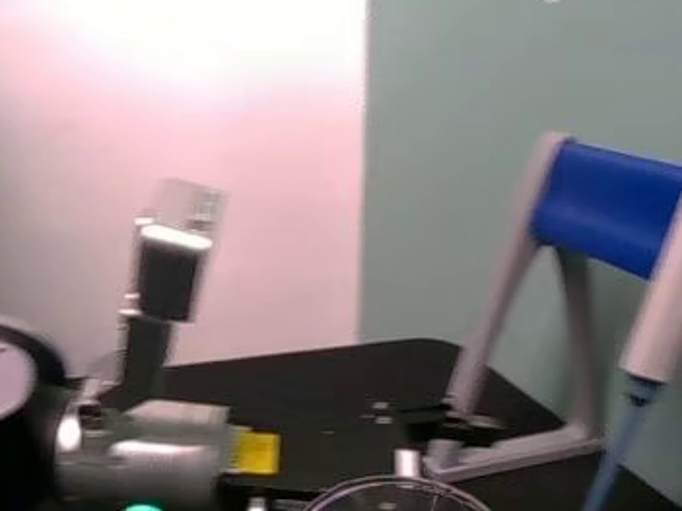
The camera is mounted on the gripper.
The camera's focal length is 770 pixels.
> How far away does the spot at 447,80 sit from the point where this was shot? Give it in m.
0.886 meters.
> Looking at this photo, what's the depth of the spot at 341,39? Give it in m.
1.065 meters.
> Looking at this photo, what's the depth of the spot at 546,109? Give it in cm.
71.9 centimeters.
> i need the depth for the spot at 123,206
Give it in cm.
104.2 centimeters.
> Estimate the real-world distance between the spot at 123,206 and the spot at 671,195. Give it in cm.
76.7 centimeters.
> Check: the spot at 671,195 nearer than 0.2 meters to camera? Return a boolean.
False
